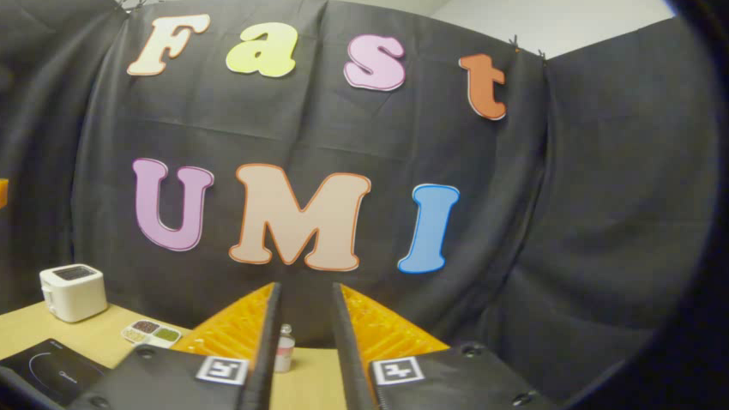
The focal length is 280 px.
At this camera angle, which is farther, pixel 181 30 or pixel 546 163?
pixel 546 163

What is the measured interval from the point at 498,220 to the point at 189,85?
1.054 metres

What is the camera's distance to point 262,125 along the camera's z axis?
2.220 feet

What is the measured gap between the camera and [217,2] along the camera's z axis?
531 mm

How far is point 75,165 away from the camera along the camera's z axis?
1.590 ft

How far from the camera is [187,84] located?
1.864 feet

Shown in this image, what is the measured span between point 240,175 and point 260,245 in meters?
0.229

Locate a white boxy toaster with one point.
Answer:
(75, 291)

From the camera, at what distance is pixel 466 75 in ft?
2.633

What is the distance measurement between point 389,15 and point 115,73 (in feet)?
3.168

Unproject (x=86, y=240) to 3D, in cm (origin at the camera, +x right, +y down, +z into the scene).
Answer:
(-83.2, 17.3, 51.2)

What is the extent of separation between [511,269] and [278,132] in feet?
3.096

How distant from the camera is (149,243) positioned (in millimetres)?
605

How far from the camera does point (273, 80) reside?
2.198ft

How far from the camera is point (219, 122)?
2.069 ft

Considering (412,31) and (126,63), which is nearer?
(126,63)

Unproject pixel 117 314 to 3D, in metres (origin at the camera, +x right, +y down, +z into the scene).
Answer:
(-0.768, 0.464, 0.560)

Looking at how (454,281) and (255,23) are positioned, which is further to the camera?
(454,281)
